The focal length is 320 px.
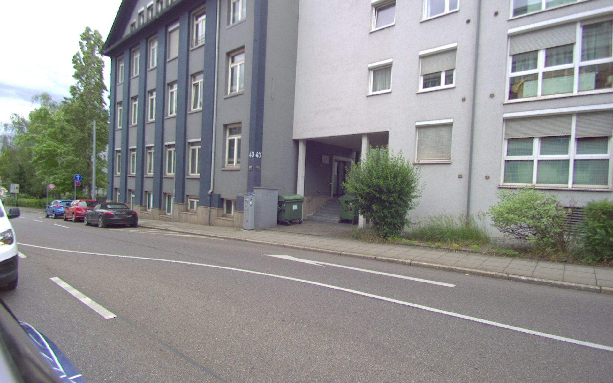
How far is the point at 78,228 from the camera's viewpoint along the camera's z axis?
17396 millimetres

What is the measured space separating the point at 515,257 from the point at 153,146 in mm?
21970

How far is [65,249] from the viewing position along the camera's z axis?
9432mm

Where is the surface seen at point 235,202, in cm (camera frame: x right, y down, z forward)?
(-348, 63, 1662)

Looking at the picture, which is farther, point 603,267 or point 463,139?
point 463,139

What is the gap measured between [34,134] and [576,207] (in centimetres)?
6347

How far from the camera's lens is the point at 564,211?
8.20m

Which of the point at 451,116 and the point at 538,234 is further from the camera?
the point at 451,116

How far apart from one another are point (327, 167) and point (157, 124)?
39.3 feet

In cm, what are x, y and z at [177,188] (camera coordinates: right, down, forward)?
(-772, -14, 1971)

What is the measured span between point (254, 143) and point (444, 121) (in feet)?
26.8

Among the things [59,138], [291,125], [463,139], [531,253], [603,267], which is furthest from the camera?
[59,138]

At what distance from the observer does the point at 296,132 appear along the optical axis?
16.8 m

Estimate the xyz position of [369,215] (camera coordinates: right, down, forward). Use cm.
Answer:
(232, 84, 1083)

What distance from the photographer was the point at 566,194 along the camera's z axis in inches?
377

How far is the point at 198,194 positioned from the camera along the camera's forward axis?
1845 centimetres

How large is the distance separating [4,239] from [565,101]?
13759 mm

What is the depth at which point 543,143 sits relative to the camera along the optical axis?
10201 millimetres

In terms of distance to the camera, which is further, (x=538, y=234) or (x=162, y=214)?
(x=162, y=214)

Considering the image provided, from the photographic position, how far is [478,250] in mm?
8883

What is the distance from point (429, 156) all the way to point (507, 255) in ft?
16.6

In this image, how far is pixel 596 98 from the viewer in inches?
360

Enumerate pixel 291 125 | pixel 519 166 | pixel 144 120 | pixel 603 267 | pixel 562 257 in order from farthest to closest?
pixel 144 120
pixel 291 125
pixel 519 166
pixel 562 257
pixel 603 267
